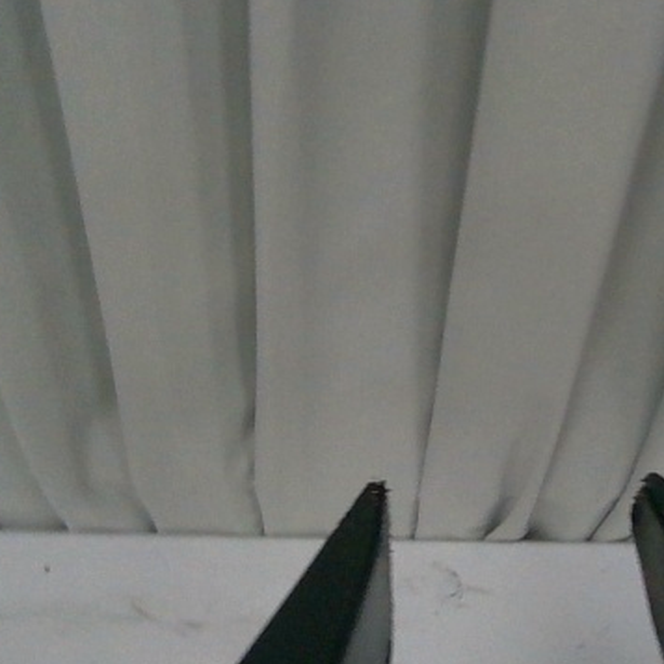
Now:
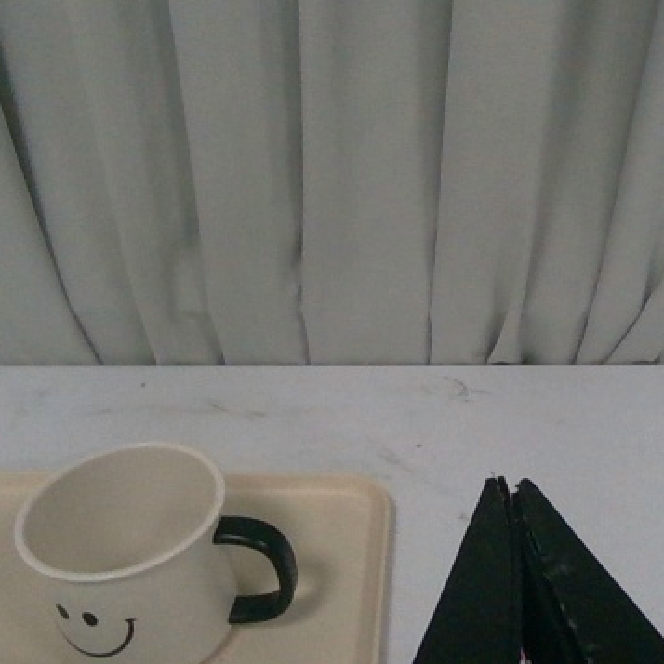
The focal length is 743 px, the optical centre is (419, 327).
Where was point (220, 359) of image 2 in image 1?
[151, 527]
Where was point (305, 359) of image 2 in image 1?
[259, 531]
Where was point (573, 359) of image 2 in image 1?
[593, 537]
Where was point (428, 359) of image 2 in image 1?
[413, 534]
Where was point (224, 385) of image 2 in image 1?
[152, 570]
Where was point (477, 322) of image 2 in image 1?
[478, 504]
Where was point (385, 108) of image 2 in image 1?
[373, 265]
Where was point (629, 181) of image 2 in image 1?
out of view
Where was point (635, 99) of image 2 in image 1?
out of view
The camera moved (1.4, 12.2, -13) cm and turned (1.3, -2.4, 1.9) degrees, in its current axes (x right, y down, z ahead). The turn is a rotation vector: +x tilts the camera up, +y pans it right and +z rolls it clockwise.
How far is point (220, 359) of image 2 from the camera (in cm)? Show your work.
Same point in image 1: (151, 527)
Lens distortion: small
Corrected for the turn = (151, 527) rotated by (-1.3, 2.4, -1.9) degrees = (191, 550)
Shift in y = 550 - 359 = 191 px
Pixels from centre = 550 - 327 = 223 px
Depth = (focal length * move down - pixels from centre * move ahead) / shift = (743 * 12.2 - 223 * (-13)) / 191 = (9064.6 - (-2899)) / 191 = 11963.6 / 191 = 62.6 cm
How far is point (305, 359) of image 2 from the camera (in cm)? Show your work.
Same point in image 1: (259, 531)
Lens distortion: small
Corrected for the turn = (259, 531) rotated by (-1.3, 2.4, -1.9) degrees = (297, 552)
Shift in y = 552 - 359 = 193 px
Pixels from centre = 552 - 327 = 225 px
Depth = (focal length * move down - pixels from centre * move ahead) / shift = (743 * 12.2 - 225 * (-13)) / 193 = (9064.6 - (-2925)) / 193 = 11989.6 / 193 = 62.1 cm
